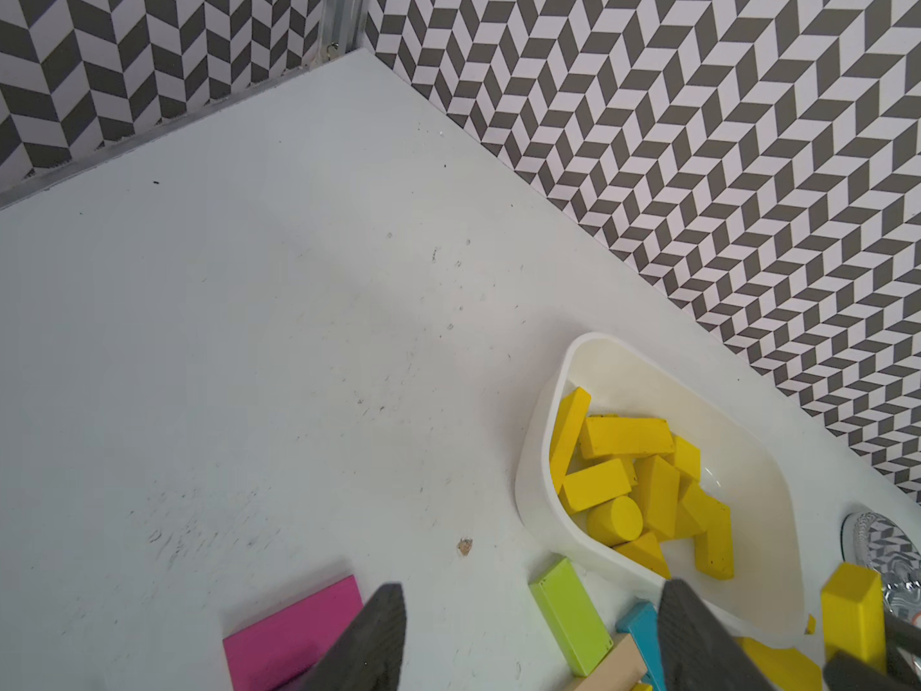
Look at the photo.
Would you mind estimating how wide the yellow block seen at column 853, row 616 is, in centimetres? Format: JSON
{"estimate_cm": 2.5}
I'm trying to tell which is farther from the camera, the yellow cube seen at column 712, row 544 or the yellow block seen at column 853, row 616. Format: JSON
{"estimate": "yellow cube"}
